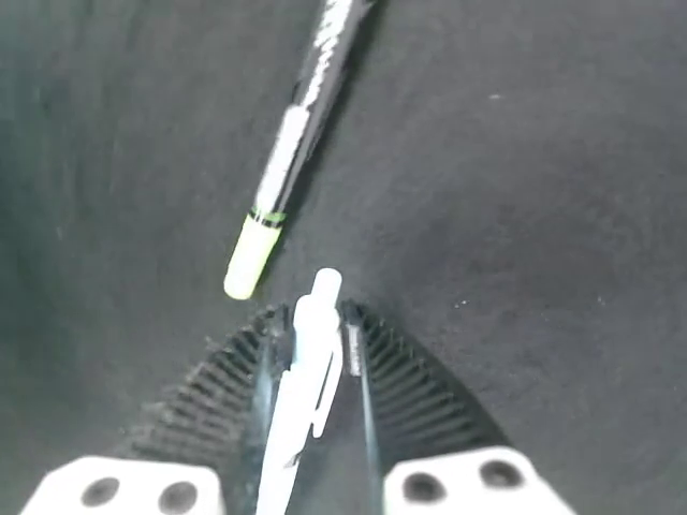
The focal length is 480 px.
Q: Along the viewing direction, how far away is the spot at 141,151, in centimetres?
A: 13.4
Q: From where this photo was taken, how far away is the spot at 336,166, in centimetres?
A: 13.4
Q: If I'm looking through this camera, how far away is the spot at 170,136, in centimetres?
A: 13.2
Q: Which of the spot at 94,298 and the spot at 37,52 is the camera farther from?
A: spot at 94,298
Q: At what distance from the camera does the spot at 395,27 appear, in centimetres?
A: 12.0
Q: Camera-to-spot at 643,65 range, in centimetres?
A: 12.3
